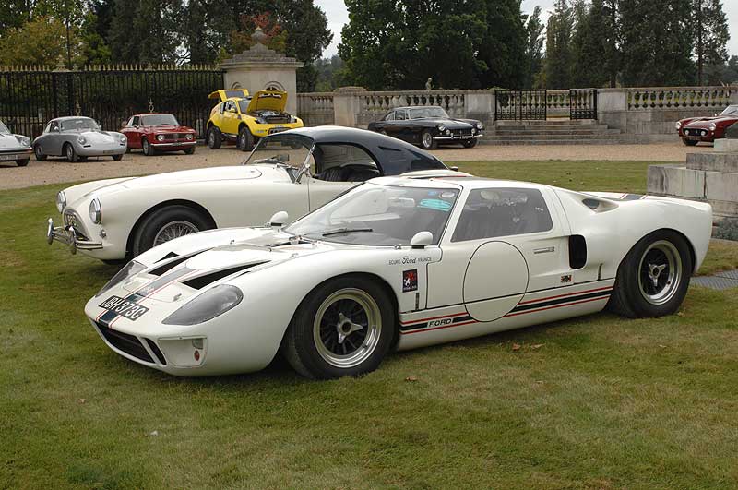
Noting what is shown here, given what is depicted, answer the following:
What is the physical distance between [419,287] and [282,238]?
1.05m

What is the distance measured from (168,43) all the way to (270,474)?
67.9 meters

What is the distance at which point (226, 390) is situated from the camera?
17.4ft

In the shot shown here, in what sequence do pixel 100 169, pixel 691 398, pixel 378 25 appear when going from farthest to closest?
pixel 378 25, pixel 100 169, pixel 691 398

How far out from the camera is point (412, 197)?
21.0ft

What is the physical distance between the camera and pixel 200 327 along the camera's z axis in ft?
16.8

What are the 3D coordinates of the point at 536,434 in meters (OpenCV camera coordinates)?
(0.82, 0.93, 4.62)

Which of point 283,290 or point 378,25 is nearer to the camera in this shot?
point 283,290

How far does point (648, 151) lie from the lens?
90.2 feet

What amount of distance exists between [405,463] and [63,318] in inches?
154

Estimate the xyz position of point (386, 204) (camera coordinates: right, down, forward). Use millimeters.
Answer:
(123, -279, 6434)

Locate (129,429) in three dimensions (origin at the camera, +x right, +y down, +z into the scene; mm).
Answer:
(-1208, 931, 4730)

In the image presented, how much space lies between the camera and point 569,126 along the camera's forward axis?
110ft

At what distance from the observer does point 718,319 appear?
694 centimetres

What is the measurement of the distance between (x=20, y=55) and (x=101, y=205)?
1773 inches

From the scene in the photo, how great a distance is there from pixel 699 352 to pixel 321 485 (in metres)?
3.11

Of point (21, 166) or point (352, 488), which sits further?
point (21, 166)

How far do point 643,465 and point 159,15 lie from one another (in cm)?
6846

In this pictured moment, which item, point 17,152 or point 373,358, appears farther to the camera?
point 17,152

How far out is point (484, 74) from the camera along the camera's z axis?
204ft

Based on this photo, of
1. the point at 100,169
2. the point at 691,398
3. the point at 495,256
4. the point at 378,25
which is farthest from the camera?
the point at 378,25

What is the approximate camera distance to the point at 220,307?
518cm

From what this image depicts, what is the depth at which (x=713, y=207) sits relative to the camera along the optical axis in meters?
11.7
